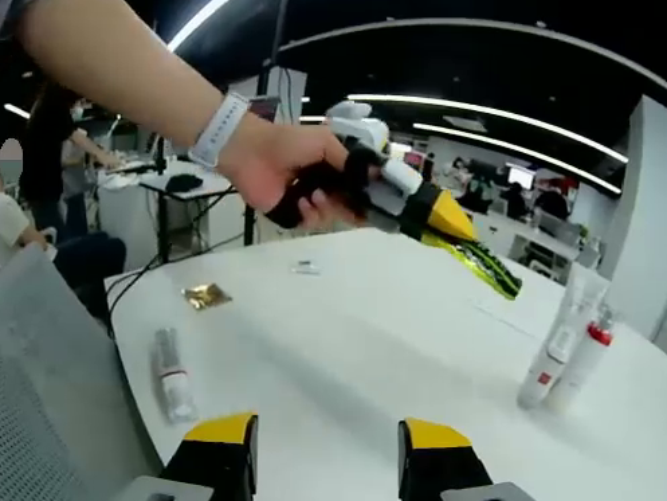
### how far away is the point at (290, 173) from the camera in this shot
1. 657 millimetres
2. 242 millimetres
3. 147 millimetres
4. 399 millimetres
2

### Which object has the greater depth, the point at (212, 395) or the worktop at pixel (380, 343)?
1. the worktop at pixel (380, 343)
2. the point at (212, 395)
1

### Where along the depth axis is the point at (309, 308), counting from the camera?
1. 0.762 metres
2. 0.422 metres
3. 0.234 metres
2

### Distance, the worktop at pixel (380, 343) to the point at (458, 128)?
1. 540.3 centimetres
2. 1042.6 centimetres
1

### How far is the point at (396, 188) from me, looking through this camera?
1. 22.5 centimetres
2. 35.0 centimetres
1

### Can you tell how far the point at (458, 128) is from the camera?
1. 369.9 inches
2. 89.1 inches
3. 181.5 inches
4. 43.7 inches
3

